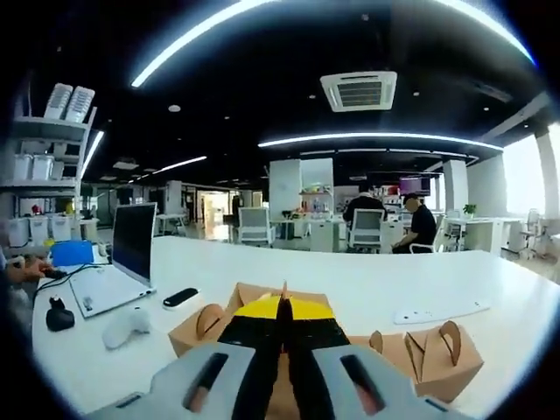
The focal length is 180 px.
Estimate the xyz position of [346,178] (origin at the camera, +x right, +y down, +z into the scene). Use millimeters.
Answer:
(1797, -932, 4994)

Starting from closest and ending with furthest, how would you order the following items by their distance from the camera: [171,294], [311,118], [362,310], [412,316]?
1. [412,316]
2. [362,310]
3. [171,294]
4. [311,118]

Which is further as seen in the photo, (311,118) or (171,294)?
(311,118)

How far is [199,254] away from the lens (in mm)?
900

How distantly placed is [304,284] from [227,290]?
24.5 centimetres

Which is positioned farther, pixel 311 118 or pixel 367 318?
pixel 311 118

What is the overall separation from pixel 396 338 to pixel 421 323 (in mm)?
203

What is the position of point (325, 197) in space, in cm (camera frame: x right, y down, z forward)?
(88.9, -30.3, 382.7)

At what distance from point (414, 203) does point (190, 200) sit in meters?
4.998

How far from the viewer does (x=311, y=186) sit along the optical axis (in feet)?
13.097

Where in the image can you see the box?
(262, 292)

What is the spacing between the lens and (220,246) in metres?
1.118

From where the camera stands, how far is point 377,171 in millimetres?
4897

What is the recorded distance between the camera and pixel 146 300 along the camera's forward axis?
351 millimetres

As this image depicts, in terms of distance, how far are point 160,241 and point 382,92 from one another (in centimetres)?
283.8

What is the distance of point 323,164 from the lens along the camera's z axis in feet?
12.990

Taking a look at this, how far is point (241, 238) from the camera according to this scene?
8.814 feet

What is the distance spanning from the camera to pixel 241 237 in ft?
8.805
